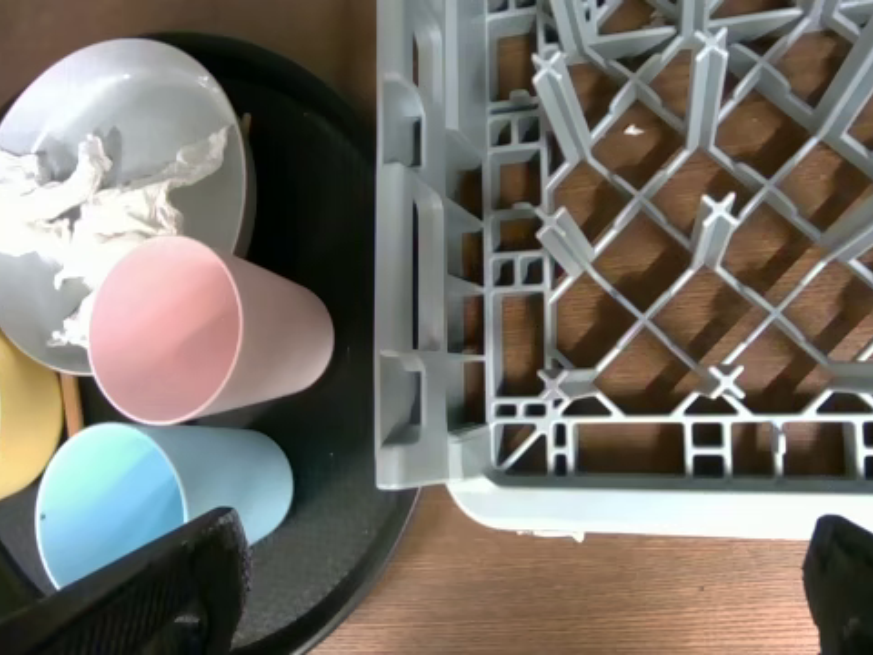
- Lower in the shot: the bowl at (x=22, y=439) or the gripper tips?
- In the shot, the gripper tips appear lower than the bowl at (x=22, y=439).
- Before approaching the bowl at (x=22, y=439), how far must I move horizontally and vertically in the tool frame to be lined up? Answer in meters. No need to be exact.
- Move 0.28 m left and 0.12 m down.
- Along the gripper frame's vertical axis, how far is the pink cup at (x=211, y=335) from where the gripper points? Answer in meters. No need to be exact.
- You'd move 0.05 m down.
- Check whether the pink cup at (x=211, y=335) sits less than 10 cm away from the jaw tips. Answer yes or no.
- No
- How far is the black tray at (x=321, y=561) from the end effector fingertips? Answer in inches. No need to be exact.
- The black tray at (x=321, y=561) is 10 in away.
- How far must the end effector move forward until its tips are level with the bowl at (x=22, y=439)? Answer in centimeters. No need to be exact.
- About 19 cm along the axis.
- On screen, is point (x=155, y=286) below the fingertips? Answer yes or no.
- No.
